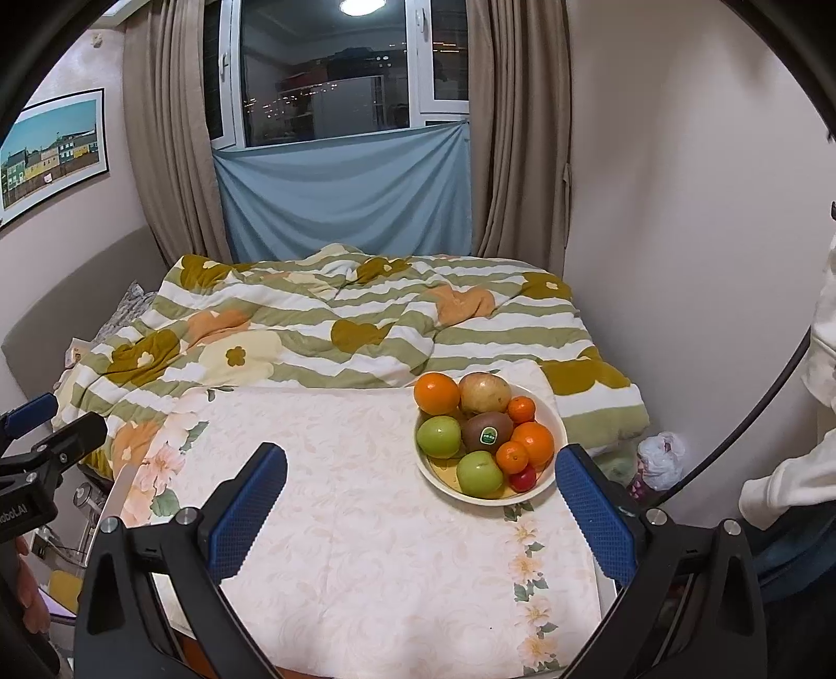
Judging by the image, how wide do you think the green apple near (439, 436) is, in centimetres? 5.3 centimetres.
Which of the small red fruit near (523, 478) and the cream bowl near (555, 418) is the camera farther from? The cream bowl.
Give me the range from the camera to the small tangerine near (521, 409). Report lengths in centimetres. 37.9 centimetres.
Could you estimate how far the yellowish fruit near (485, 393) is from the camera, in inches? 15.2 inches.
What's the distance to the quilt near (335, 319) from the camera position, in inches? 36.1 inches.
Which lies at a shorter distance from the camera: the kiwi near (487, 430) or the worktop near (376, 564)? The worktop.
